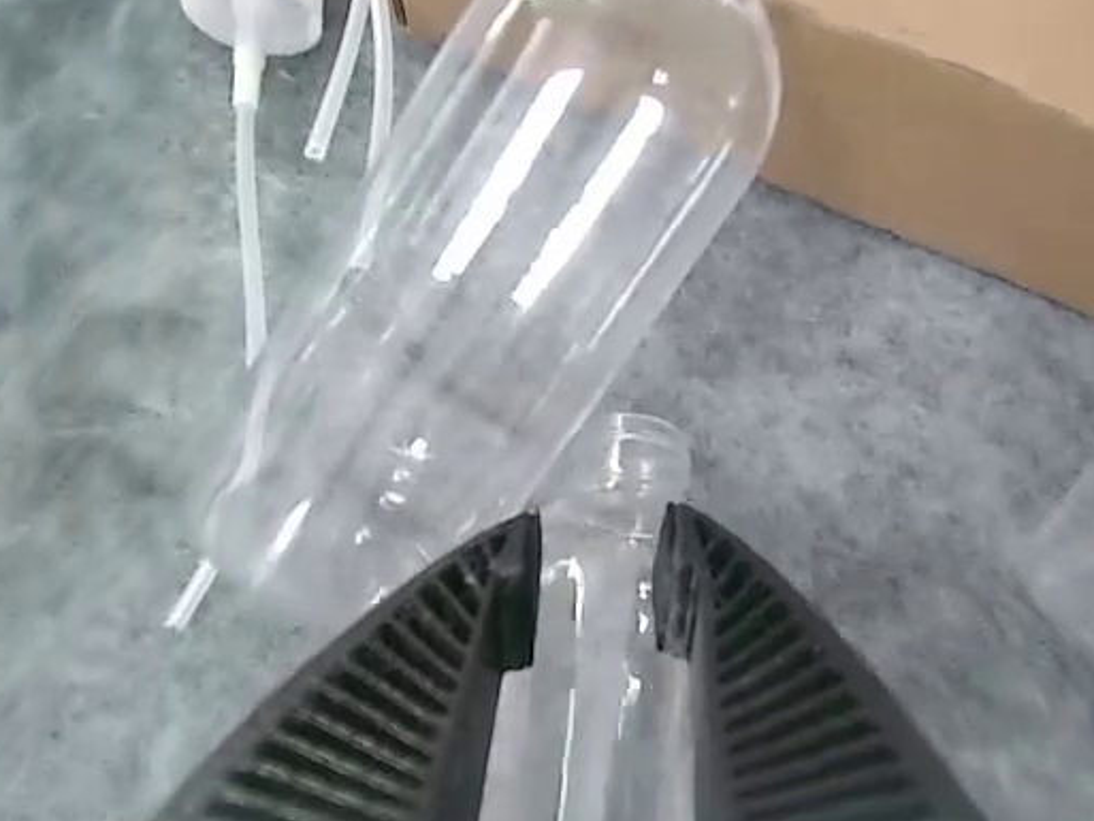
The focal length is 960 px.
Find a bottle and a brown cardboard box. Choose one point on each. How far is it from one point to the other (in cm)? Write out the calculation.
Bottle: pixel (578, 141), depth: about 14.4 cm
Brown cardboard box: pixel (1033, 35), depth: about 19.6 cm
Difference in the image plane: about 9.6 cm
Depth difference = 19.6 - 14.4 = 5.2 cm
Straight-line distance = sqrt(difference in the image plane^2 + depth difference^2) = sqrt(9.6^2 + 5.2^2) = 10.9 cm
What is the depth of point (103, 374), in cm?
16.5
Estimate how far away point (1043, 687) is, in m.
0.156
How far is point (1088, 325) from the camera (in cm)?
16.8
